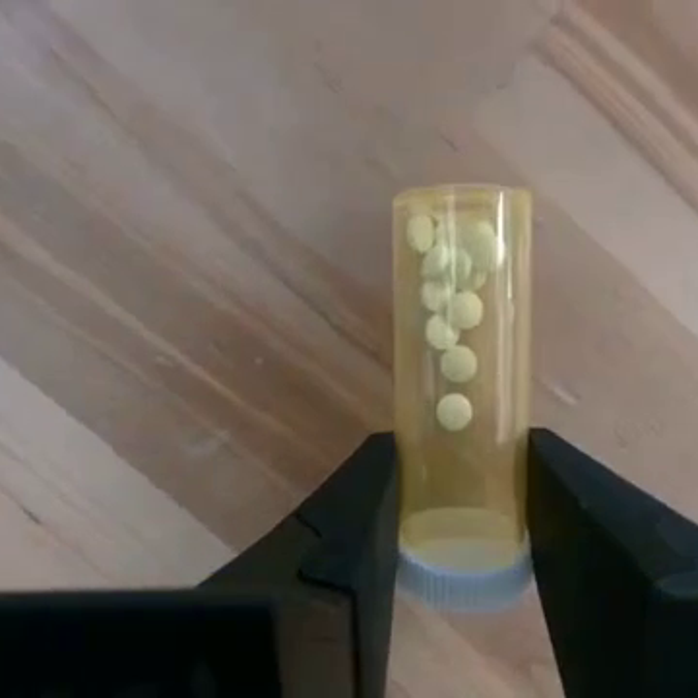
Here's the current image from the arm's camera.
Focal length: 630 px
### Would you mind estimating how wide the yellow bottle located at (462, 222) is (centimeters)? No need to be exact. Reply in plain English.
Width-wise, the yellow bottle located at (462, 222) comes in at 2 cm.

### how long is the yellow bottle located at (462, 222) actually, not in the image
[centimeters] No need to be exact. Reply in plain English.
Taking its longest dimension, the yellow bottle located at (462, 222) measures about 7 cm.

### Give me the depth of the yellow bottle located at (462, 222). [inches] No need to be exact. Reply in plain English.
The yellow bottle located at (462, 222) is at a depth of 4 in.

